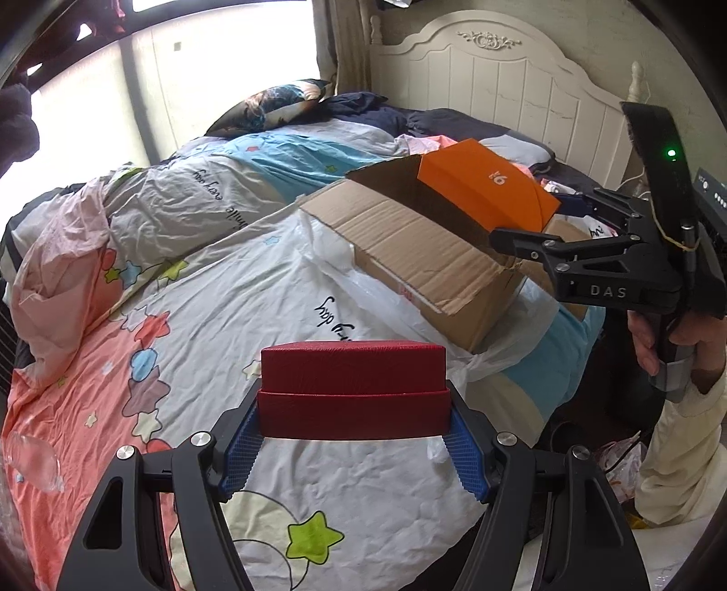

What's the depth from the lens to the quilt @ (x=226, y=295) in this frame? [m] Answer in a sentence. The picture puts the quilt @ (x=226, y=295) at a depth of 0.419 meters.
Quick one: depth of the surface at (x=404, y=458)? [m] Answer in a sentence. Along the camera's viewing axis, the surface at (x=404, y=458) is 0.261 meters out.
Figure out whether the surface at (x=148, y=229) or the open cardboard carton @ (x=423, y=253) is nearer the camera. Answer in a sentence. From the camera's viewpoint, the closer of the open cardboard carton @ (x=423, y=253) and the surface at (x=148, y=229) is the open cardboard carton @ (x=423, y=253).
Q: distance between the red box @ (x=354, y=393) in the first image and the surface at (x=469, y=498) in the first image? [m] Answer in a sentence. From the red box @ (x=354, y=393) in the first image to the surface at (x=469, y=498) in the first image it is 0.245 meters.
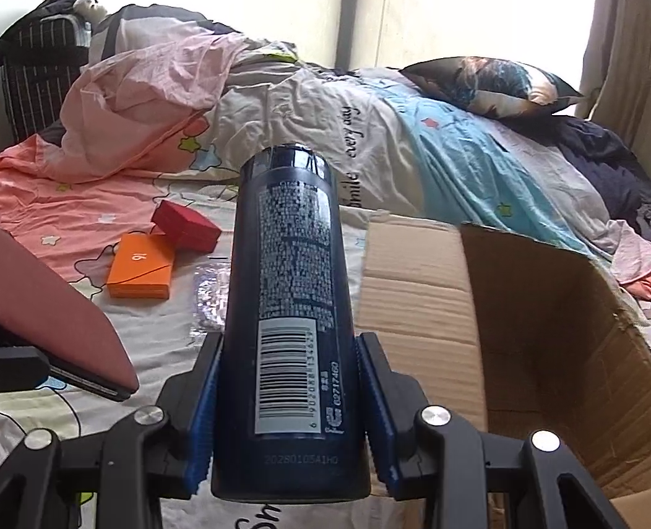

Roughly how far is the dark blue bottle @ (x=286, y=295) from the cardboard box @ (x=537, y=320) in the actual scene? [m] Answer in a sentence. Measured in 3D, the distance from the dark blue bottle @ (x=286, y=295) to the cardboard box @ (x=537, y=320) is 0.374 meters.
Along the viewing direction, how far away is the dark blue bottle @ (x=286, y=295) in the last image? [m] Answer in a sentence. Seen from the camera, the dark blue bottle @ (x=286, y=295) in the last image lies at a depth of 0.107 meters.
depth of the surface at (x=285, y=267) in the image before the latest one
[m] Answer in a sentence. The camera sees the surface at (x=285, y=267) in the image before the latest one at a depth of 0.459 meters.
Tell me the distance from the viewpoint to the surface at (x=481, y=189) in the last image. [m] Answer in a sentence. By my estimate, the surface at (x=481, y=189) in the last image is 0.624 meters from the camera.
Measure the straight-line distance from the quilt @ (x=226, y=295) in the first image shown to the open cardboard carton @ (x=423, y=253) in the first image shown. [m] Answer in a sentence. Measured point to point, the quilt @ (x=226, y=295) in the first image shown and the open cardboard carton @ (x=423, y=253) in the first image shown are 0.324 meters apart.
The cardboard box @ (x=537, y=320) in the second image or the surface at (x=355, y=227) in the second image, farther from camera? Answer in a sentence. Seen from the camera, of the cardboard box @ (x=537, y=320) in the second image and the surface at (x=355, y=227) in the second image the further one is the surface at (x=355, y=227) in the second image.
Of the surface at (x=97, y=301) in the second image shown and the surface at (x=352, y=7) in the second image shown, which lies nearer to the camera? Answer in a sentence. Between the surface at (x=97, y=301) in the second image shown and the surface at (x=352, y=7) in the second image shown, the one closer to the camera is the surface at (x=97, y=301) in the second image shown.
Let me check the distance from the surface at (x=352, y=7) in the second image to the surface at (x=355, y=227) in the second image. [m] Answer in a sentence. The distance of the surface at (x=352, y=7) in the second image from the surface at (x=355, y=227) in the second image is about 1.057 meters.
